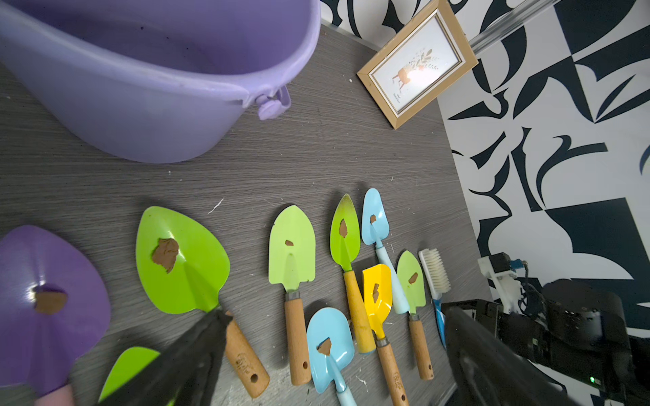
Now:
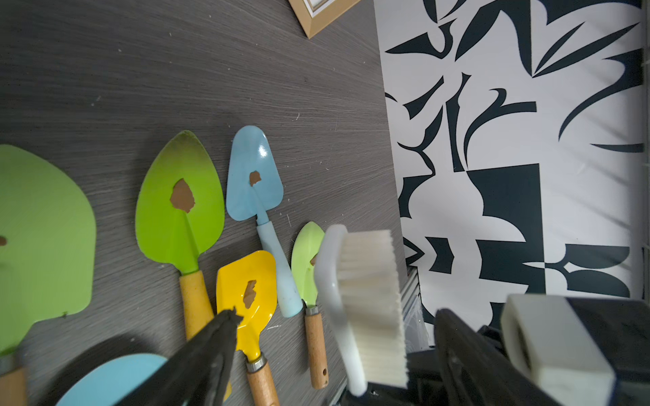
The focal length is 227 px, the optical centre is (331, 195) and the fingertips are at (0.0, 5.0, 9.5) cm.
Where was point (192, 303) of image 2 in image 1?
[352, 288]
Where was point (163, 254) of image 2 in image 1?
[337, 259]
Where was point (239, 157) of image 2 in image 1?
[366, 207]
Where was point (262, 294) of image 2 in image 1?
[383, 295]
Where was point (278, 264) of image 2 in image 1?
[392, 274]
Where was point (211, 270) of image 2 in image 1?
[355, 273]
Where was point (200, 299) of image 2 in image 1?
[355, 286]
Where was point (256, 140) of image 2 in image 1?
[374, 196]
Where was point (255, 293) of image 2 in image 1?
[378, 293]
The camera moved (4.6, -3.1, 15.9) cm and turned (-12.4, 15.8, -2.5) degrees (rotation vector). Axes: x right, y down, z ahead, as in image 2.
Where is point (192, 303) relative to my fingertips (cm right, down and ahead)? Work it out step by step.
In image 1: (352, 288)
Lens distortion: small
Without the rotation = (352, 288) rotated by (12.4, -15.8, 2.5) degrees = (286, 235)
Disparity in x = 286 - 192 = 94 px
Pixels from centre = 286 - 331 = -45 px
Depth = (focal length * move right - pixels from centre * move ahead) / disparity = (227 * 4.6 - (-45) * 15.9) / 94 = (1044.2 - (-715.5)) / 94 = 1759.7 / 94 = 18.7 cm
Right of the camera ~ -11.5 cm
Down from the camera ~ 8.4 cm
From the fingertips = (right, down, depth) - fingertips = (-11.5, 8.4, 18.7) - (0.0, 5.0, 9.5) = (-11.5, 3.4, 9.2) cm
If I closed now, would that point be between the fingertips? no
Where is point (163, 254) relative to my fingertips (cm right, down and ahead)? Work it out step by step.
In image 1: (337, 259)
Lens distortion: small
Without the rotation = (337, 259) rotated by (12.4, -15.8, 2.5) degrees = (272, 208)
Disparity in x = 272 - 163 = 109 px
Pixels from centre = 272 - 331 = -59 px
Depth = (focal length * move right - pixels from centre * move ahead) / disparity = (227 * 4.6 - (-59) * 15.9) / 109 = (1044.2 - (-938.1)) / 109 = 1982.3 / 109 = 18.2 cm
Right of the camera ~ -13.5 cm
Down from the camera ~ 4.5 cm
From the fingertips = (right, down, depth) - fingertips = (-13.5, 4.5, 18.2) - (0.0, 5.0, 9.5) = (-13.5, -0.5, 8.7) cm
If I closed now, would that point be between the fingertips? no
